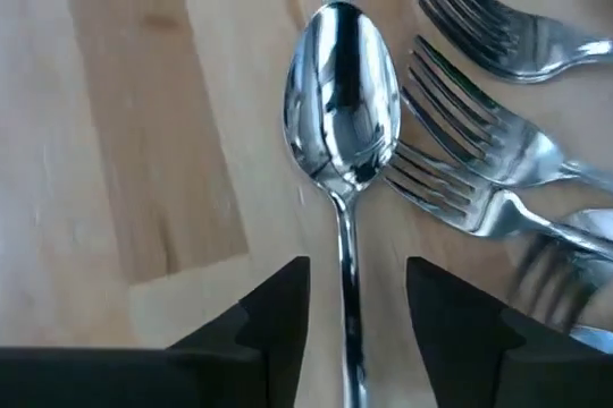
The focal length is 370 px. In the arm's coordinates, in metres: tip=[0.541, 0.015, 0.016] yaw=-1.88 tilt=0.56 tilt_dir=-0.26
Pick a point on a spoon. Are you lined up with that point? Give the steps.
Spoon: pixel (341, 108)
Going straight down, the gripper lands at: (361, 273)
Offset right in the image ~ -0.006 m
Offset up in the image ~ 0.048 m
Image right, in the arm's axes = (cos(yaw), sin(yaw)) = (cos(-1.88), sin(-1.88)) = (-0.304, -0.953)
Image up, in the arm's axes = (-sin(yaw), cos(yaw)) = (0.953, -0.304)
Move = offset right * image right + offset up * image up = -0.006 * (-0.304, -0.953) + 0.048 * (0.953, -0.304) = (0.048, -0.009) m
Target = tip + move = (0.541, 0.015) + (0.048, -0.009) = (0.589, 0.006) m
Length of the move = sqrt(0.048**2 + (-0.009)**2) = 0.049 m
Lined up (within 0.02 m)? 0.049 >= 0.02, so no
